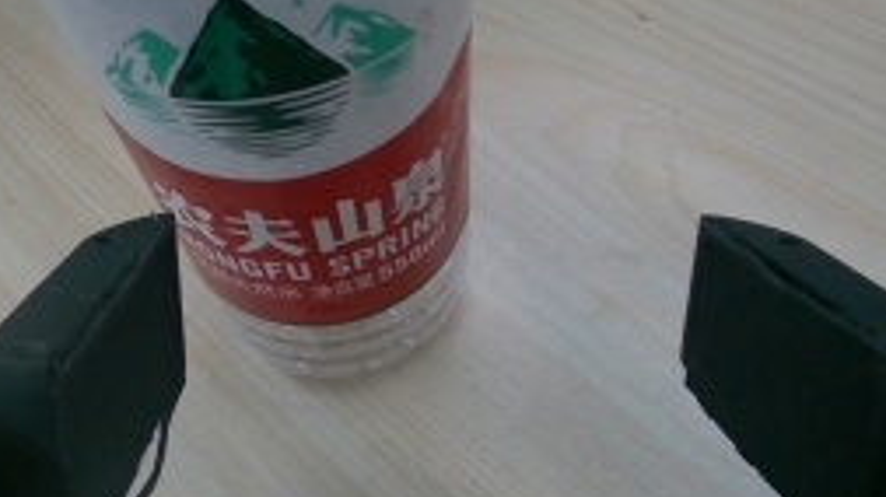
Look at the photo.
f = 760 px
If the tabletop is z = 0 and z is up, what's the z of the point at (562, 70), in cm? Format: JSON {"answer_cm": 0.0}
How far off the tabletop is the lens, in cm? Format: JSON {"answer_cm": 16.6}
